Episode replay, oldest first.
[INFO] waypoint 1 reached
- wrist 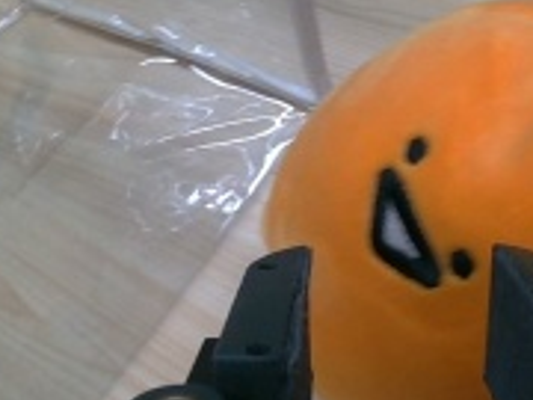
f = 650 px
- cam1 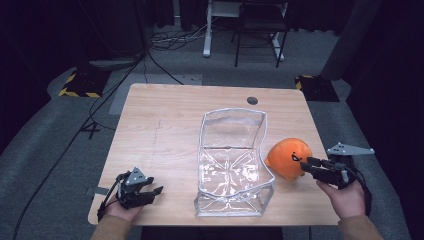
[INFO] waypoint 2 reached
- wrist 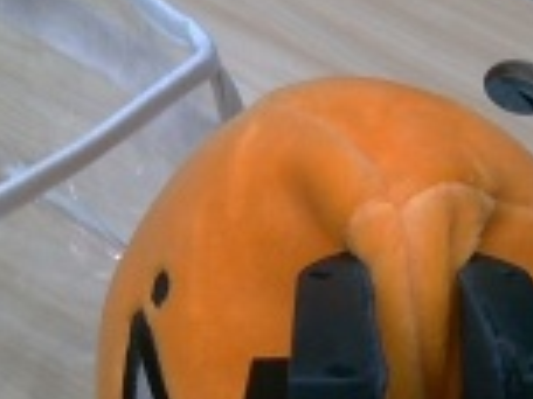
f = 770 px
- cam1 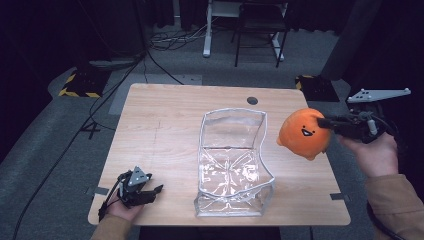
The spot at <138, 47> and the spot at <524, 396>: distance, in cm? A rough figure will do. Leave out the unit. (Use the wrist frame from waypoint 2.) 27
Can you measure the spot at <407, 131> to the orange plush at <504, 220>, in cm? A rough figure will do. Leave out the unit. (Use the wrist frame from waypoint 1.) 4
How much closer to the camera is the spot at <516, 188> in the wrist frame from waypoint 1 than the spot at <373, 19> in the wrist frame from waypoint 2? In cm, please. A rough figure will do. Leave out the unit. 43
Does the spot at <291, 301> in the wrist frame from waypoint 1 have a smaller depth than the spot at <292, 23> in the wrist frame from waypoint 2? Yep.
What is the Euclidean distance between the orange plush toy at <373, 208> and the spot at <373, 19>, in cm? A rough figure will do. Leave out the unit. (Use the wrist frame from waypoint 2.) 46
